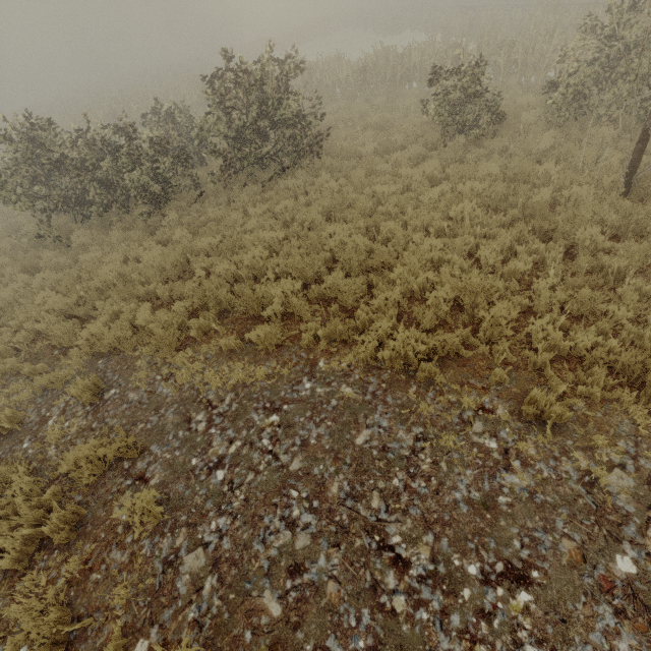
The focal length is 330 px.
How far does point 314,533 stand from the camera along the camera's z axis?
3871mm

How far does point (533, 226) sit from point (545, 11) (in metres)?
21.6

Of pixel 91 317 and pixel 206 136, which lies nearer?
pixel 91 317

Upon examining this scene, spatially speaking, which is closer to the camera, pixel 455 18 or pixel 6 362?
pixel 6 362

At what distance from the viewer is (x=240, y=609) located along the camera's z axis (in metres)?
3.51

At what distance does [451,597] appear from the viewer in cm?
326

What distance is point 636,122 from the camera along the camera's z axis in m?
8.56

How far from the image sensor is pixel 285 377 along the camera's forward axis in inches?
219

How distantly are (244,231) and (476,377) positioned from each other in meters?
7.11

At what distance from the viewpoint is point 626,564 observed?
3.19 meters

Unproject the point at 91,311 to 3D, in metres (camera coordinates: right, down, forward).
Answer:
(-5.40, -0.32, 7.50)

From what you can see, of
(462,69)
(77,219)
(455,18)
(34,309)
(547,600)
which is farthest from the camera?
(455,18)

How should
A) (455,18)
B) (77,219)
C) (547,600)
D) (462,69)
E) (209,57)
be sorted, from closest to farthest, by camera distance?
(547,600), (462,69), (77,219), (455,18), (209,57)

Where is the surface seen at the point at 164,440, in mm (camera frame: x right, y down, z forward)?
(-2548, 1825, 5145)

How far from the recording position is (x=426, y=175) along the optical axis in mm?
9062

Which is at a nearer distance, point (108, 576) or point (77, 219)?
point (108, 576)

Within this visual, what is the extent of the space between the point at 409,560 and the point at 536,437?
7.17 ft

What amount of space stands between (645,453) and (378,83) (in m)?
19.7

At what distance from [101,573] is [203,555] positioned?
133 centimetres

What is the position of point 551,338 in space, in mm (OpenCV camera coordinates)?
(3341, 188, 4805)

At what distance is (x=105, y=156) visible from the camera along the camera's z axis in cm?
1035
